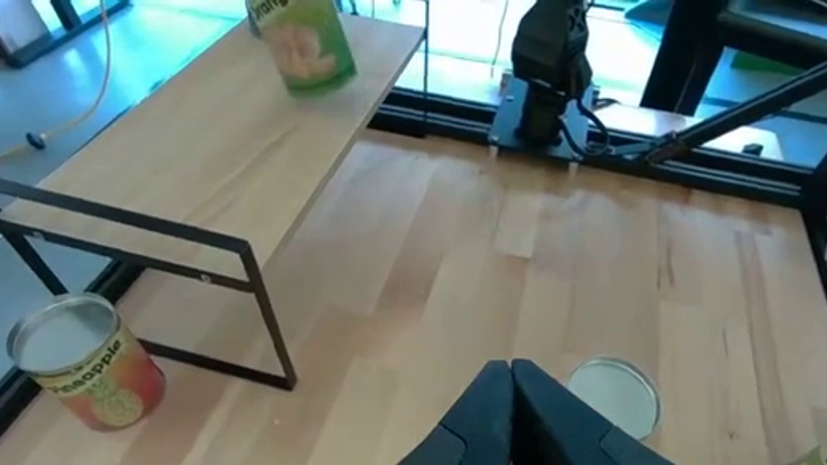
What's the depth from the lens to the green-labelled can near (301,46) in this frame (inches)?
Approximately 16.8 in

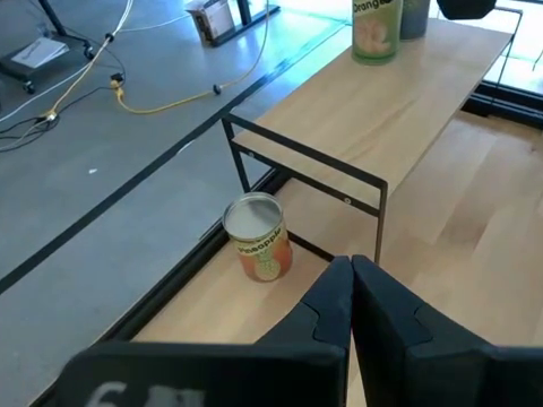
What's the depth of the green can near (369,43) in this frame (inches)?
Approximately 19.5 in

